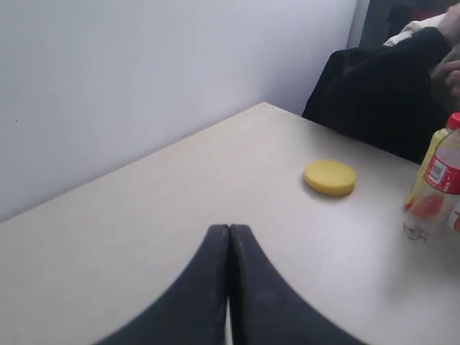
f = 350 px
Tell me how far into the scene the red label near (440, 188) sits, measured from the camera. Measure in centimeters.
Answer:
About 52.1 centimeters from the camera.
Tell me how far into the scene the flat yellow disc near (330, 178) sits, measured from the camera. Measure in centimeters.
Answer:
About 69.3 centimeters from the camera.
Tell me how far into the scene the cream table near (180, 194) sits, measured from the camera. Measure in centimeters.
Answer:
About 67.2 centimeters from the camera.
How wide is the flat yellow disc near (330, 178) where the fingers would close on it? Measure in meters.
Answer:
Close to 0.102 meters.
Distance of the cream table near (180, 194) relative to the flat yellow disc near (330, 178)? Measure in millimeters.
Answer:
Approximately 293 millimeters.
